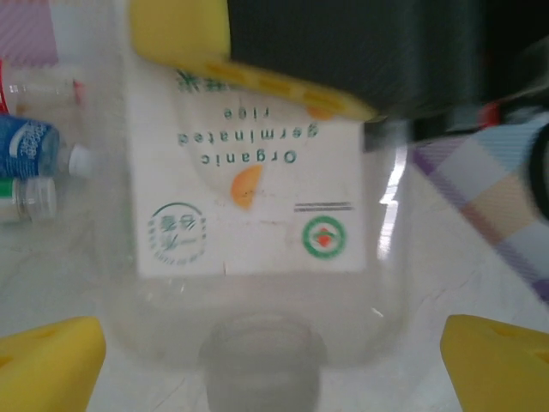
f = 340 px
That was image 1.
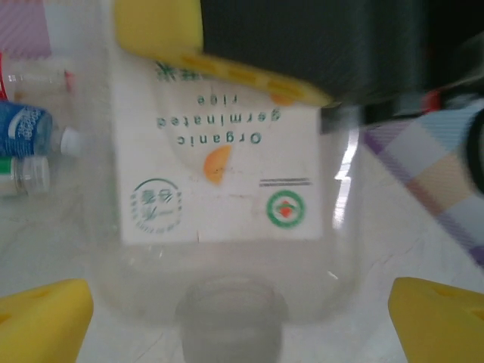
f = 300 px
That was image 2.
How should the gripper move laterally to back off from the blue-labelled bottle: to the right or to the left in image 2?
Right
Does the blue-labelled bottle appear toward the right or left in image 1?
Left
